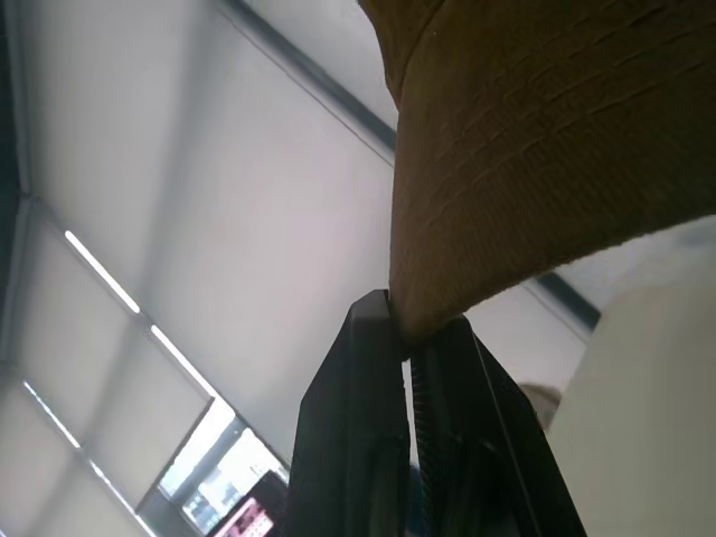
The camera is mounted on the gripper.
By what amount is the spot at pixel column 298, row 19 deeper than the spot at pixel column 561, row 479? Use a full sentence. How much farther the spot at pixel column 298, row 19 is than the spot at pixel column 561, row 479 from the camera: 848 mm.
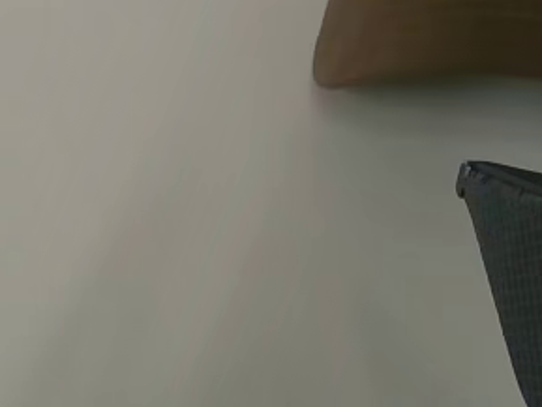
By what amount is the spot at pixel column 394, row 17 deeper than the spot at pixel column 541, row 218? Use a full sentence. How much farther the spot at pixel column 394, row 17 is than the spot at pixel column 541, row 218 from the camera: 140 mm.
